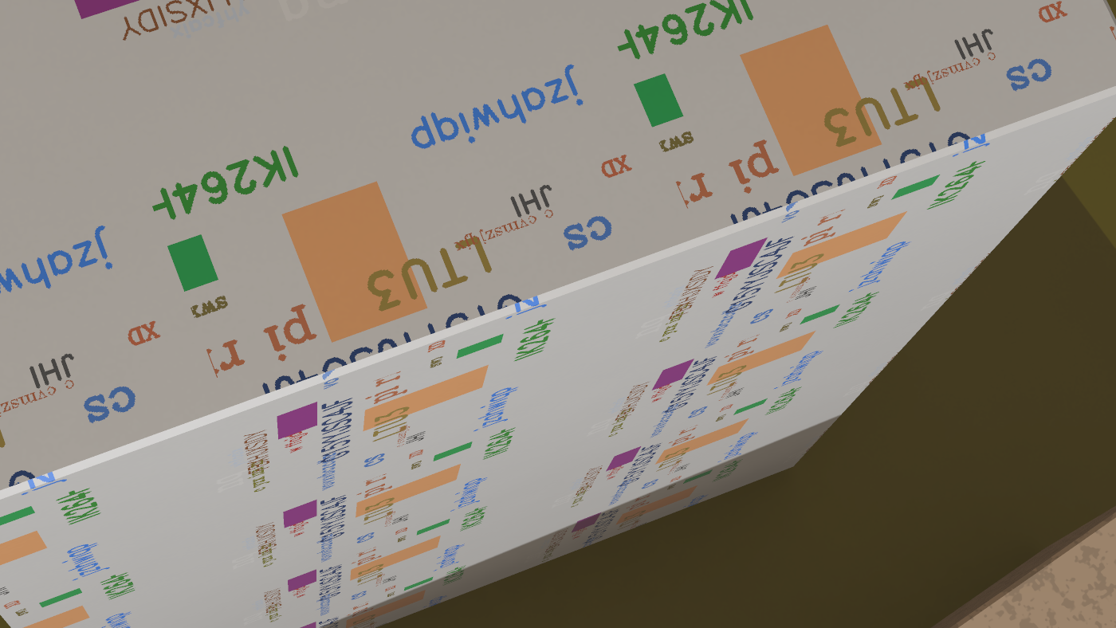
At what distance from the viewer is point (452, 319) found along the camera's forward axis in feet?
0.90

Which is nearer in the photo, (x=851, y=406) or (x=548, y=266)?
(x=548, y=266)

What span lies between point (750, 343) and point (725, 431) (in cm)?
7.3

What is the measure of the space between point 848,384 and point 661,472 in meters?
0.04

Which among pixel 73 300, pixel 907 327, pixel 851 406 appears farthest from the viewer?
pixel 851 406

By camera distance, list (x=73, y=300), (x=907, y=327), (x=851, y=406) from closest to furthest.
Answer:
(x=73, y=300) < (x=907, y=327) < (x=851, y=406)

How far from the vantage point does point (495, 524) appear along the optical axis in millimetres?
422

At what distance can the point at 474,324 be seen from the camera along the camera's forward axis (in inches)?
10.82

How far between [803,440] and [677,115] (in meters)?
0.20

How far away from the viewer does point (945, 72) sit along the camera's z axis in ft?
0.95

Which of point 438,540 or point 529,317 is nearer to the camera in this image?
point 529,317

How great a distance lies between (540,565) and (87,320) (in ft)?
0.78

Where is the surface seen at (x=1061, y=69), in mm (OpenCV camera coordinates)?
(62, -30, 290)

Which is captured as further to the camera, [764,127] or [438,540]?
[438,540]

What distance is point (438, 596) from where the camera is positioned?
0.48 meters

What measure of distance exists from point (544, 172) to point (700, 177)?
19 mm

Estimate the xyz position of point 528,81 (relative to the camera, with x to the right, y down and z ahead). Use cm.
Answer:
(-0.3, -2.8, 28.3)

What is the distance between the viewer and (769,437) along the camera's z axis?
0.45 metres

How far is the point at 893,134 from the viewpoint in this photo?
28.6 cm

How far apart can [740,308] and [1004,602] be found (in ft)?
0.39

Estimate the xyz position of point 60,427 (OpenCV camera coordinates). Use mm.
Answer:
(-56, 13, 266)

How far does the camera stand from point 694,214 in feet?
0.92

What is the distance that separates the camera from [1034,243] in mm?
527
